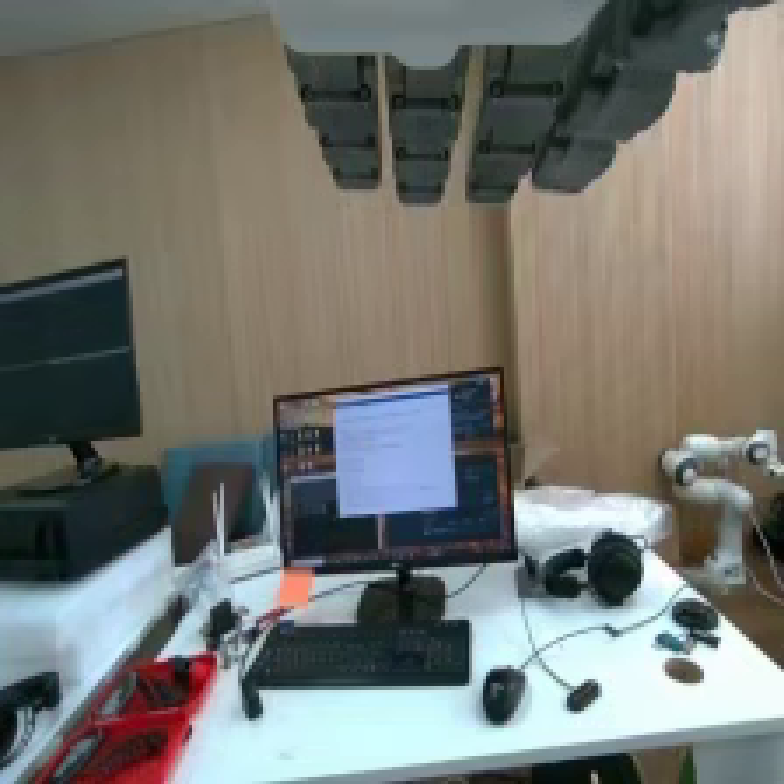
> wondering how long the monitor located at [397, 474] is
53.0 cm
